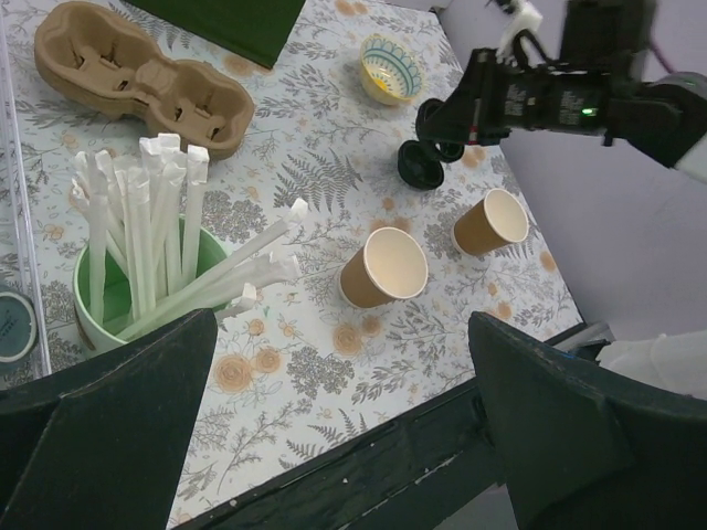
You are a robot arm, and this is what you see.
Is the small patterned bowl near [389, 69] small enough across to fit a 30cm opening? Yes.
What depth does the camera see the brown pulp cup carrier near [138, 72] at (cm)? Approximately 45.4cm.
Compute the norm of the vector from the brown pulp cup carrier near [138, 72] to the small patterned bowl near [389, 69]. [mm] Approximately 430mm.
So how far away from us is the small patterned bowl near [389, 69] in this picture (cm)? Approximately 73.7cm.
